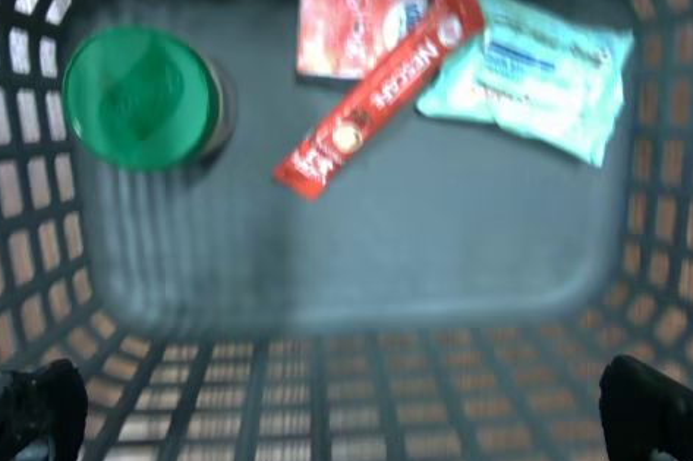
I need to know whether the plastic basket located at (x=427, y=401) is less than 20 in from the hand's fingertips. Answer: Yes.
Homework: in the wrist camera image, how far above or below the gripper axis is the green-lidded jar located at (x=142, y=97)? Use inches. Round it. Answer: 1 up
Say whether the pale green pack located at (x=531, y=78) is left of the gripper. Answer: No.
